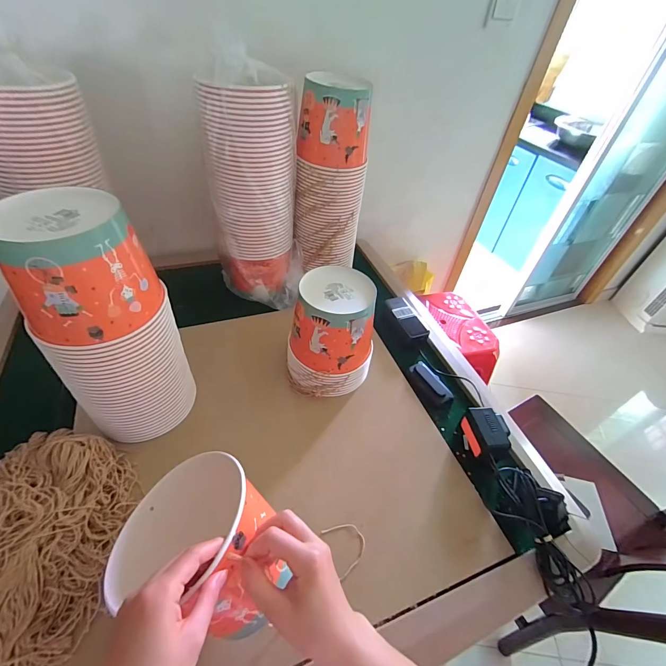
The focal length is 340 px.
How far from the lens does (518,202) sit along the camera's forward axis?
91.12 inches

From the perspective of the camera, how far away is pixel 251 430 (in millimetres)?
887

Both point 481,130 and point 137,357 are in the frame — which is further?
point 481,130

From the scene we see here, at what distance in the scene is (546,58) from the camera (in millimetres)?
1003

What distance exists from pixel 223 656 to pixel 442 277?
138.2 cm

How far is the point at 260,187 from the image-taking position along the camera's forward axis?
0.630 m

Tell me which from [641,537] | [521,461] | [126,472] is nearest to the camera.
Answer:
[126,472]

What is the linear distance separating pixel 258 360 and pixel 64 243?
0.580m

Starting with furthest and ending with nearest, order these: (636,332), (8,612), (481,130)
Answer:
1. (636,332)
2. (481,130)
3. (8,612)

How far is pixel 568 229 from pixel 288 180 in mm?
1853

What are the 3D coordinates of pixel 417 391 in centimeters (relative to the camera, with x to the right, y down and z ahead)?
(16.9, 11.6, 68.3)

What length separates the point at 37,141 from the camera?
0.493 meters

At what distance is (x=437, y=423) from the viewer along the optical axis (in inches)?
25.30

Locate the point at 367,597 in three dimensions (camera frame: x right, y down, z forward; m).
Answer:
(0.045, 0.345, 0.444)

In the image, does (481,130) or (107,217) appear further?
(481,130)

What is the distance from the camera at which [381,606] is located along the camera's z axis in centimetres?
43.9

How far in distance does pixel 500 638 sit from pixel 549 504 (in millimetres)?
829

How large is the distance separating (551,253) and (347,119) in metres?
1.742

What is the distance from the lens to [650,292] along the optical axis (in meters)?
2.145

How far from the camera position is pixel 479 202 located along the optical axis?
128.2 centimetres

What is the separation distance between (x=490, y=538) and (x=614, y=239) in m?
2.390

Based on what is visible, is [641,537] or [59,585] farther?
[641,537]

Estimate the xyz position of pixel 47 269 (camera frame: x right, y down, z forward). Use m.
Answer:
(-0.289, -0.064, 0.345)
